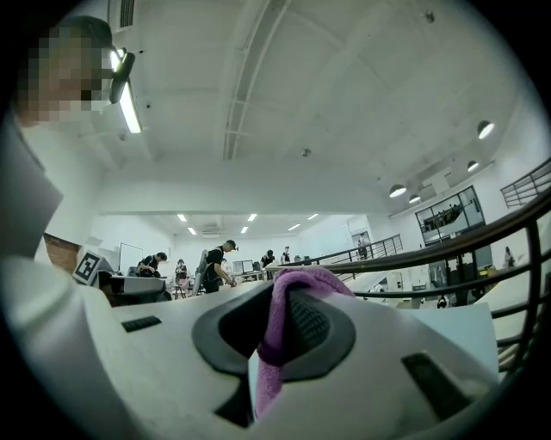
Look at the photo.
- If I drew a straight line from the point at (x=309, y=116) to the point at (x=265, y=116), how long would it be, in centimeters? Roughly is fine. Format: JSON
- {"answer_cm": 86}
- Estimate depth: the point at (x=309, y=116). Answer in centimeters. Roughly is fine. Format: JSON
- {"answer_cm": 213}
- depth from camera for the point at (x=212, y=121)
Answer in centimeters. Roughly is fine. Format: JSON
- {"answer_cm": 189}
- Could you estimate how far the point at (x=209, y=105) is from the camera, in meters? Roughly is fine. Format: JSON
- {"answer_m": 1.60}
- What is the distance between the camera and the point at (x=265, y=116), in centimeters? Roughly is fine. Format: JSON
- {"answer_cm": 206}
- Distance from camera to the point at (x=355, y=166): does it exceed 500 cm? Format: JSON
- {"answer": false}
